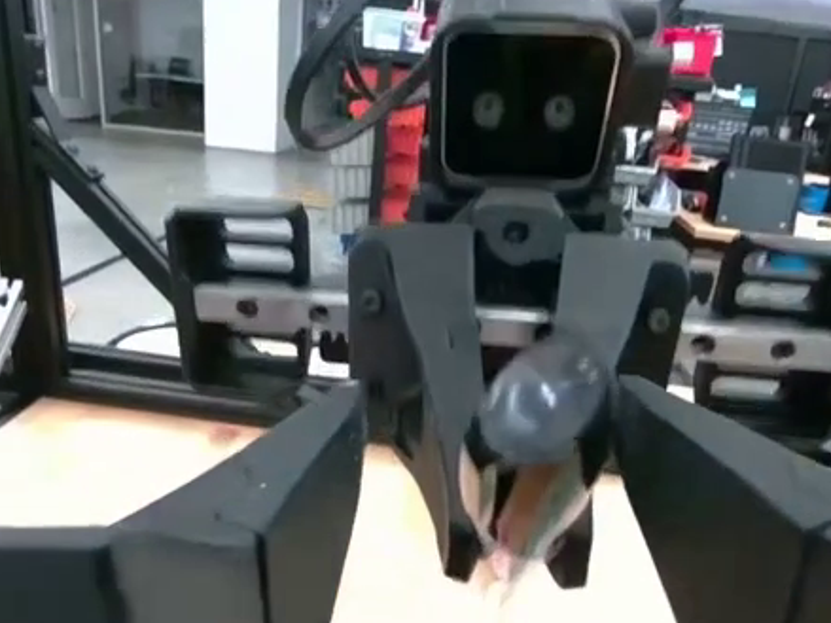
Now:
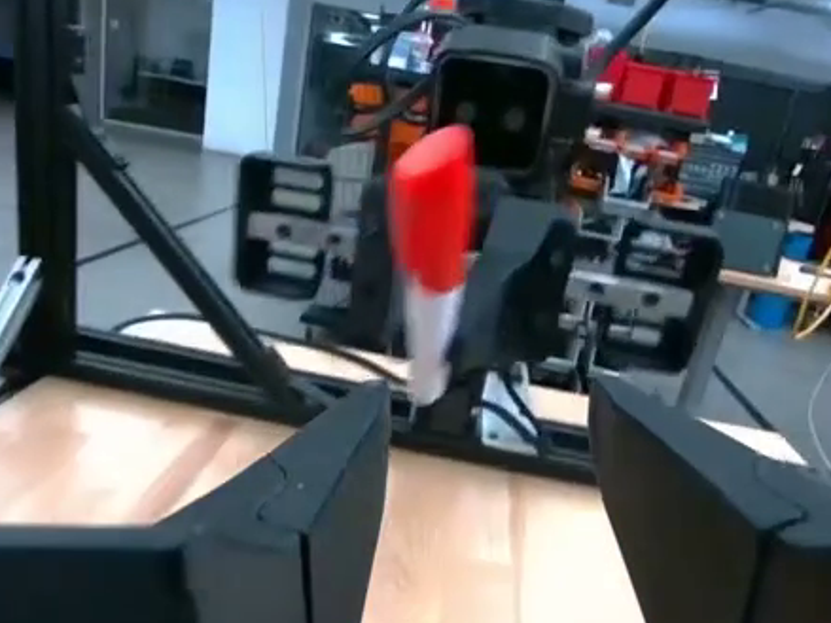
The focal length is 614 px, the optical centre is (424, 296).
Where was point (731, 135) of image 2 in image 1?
[738, 90]
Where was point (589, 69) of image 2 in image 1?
moved
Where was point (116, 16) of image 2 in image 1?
[108, 18]
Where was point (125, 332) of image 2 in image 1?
[121, 345]
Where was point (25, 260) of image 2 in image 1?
[7, 282]
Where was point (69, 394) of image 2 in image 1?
[65, 416]
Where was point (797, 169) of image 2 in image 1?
[810, 119]
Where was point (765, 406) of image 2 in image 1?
hidden
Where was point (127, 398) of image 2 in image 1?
[125, 415]
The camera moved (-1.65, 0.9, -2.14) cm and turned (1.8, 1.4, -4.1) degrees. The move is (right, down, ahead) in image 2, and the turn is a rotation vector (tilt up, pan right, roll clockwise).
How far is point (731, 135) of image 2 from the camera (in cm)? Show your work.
In image 1: (738, 90)
Lens distortion: small
With the camera's turn undone = (738, 90) rotated by (-1.8, -1.4, 4.1) degrees = (729, 135)
Parallax in x = 729 - 731 = -2 px, too small to triangulate
Depth by eye: about 389.3 cm
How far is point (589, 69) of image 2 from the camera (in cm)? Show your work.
In image 1: it moved, so can't triangulate
Depth by eye: about 24.6 cm
